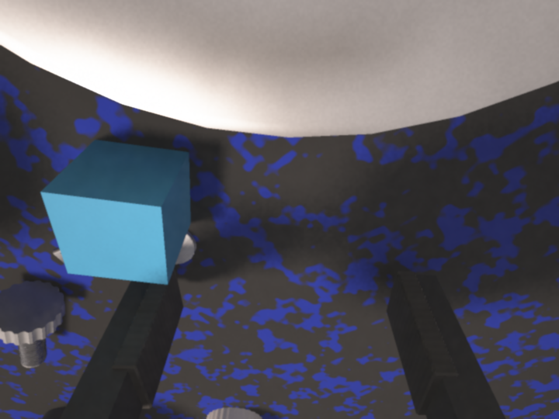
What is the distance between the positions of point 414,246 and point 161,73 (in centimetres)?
9.9

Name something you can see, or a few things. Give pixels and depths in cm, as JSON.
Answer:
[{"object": "bolt", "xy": [30, 318], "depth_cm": 13.1}, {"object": "cube", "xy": [121, 211], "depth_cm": 8.4}]

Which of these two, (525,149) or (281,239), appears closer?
(525,149)

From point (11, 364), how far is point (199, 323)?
11.3 cm

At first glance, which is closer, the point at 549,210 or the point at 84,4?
the point at 84,4

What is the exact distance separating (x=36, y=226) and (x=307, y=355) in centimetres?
12.9

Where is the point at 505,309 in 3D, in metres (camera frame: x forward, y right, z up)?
(0.145, 0.094, -0.041)

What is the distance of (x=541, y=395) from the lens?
18.7cm

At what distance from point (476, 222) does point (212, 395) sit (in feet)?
0.55

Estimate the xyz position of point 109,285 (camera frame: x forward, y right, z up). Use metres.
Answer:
(0.144, -0.070, -0.032)

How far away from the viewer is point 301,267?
0.439ft

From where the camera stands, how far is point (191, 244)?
126 millimetres

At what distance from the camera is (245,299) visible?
5.77 inches

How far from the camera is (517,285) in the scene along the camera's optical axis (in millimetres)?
136

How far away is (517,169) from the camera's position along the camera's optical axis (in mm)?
106

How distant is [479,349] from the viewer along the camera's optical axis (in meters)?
0.16

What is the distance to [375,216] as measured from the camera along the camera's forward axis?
118 millimetres

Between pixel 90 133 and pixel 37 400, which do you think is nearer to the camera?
pixel 90 133
